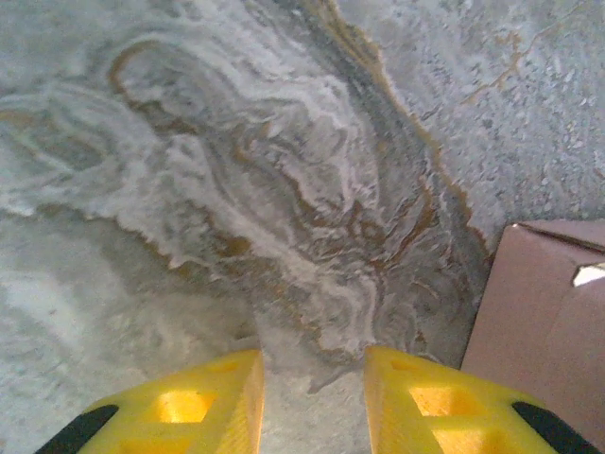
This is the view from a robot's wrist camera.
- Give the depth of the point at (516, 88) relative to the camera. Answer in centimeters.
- Estimated at 9.4 centimeters.
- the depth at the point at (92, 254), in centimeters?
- It's roughly 6.9 centimeters from the lens.
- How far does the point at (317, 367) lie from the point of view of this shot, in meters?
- It's 0.102 meters away.
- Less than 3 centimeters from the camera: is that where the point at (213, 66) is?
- no
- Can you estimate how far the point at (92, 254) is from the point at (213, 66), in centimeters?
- About 4.1 centimeters, straight-line.
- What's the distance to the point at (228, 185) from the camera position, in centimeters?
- 7.4 centimeters.
